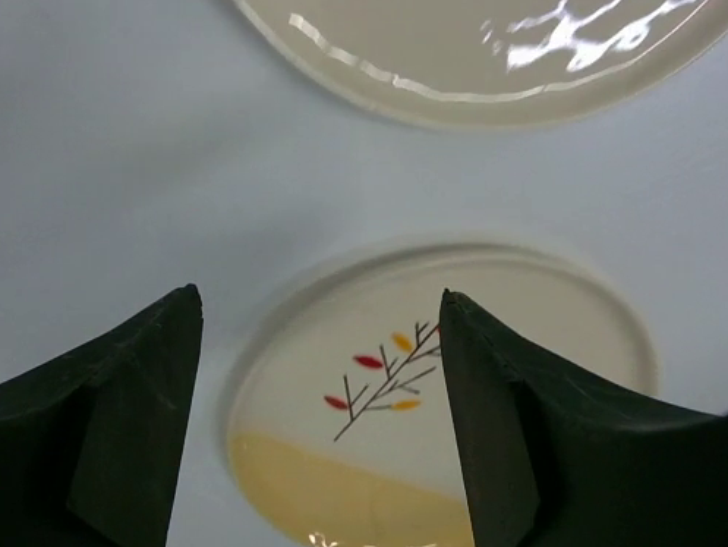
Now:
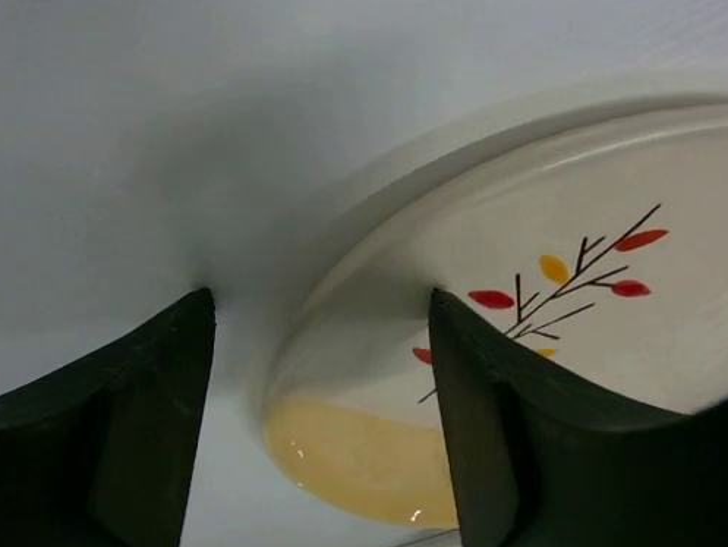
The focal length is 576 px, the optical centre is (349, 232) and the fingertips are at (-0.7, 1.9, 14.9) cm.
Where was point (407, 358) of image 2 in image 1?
[323, 403]
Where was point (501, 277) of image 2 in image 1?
[372, 346]
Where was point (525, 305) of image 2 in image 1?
[390, 367]
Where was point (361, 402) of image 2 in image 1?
[292, 436]
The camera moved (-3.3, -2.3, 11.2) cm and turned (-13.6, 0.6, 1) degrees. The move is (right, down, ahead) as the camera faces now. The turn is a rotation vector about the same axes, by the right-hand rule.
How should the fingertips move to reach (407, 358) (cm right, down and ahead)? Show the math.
In image 1: (323, 403)
Lens distortion: small
Corrected for the turn = (323, 403) rotated by (13.6, -0.6, -1) degrees = (320, 262)
Shift in y = 262 - 358 = -96 px
Pixels from centre = 262 - 232 = 30 px
Depth = (focal length * move down - pixels from centre * move ahead) / shift = (576 * (-2.3) - 30 * 11.2) / (-96) = (-1324.8 - 336) / (-96) = -1660.8 / (-96) = 17.3 cm
Right of the camera = (x - centre x) * depth / focal length = (407 - 349) * 17.3 / 576 = 1.7 cm
Down from the camera = (y - centre y) * depth / focal length = (358 - 232) * 17.3 / 576 = 3.8 cm
Offset = (right, down, depth) - fingertips = (1.7, 3.8, 17.3) - (-0.7, 1.9, 14.9) = (2.4, 1.9, 2.4) cm
If I closed now, would that point be between the fingertips? no
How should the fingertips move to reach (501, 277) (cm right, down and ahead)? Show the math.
In image 1: (372, 346)
Lens distortion: small
Corrected for the turn = (372, 346) rotated by (13.6, -0.6, -1) degrees = (366, 207)
Shift in x = 366 - 501 = -135 px
Pixels from centre = 366 - 349 = 17 px
Depth = (focal length * move right - pixels from centre * move ahead) / shift = (576 * (-3.3) - 17 * 11.2) / (-135) = (-1900.8 - 190.4) / (-135) = -2091.2 / (-135) = 15.5 cm
Right of the camera = (x - centre x) * depth / focal length = (501 - 349) * 15.5 / 576 = 4.1 cm
Down from the camera = (y - centre y) * depth / focal length = (277 - 232) * 15.5 / 576 = 1.2 cm
Offset = (right, down, depth) - fingertips = (4.1, 1.2, 15.5) - (-0.7, 1.9, 14.9) = (4.8, -0.7, 0.6) cm
If I closed now, would that point be between the fingertips? maybe
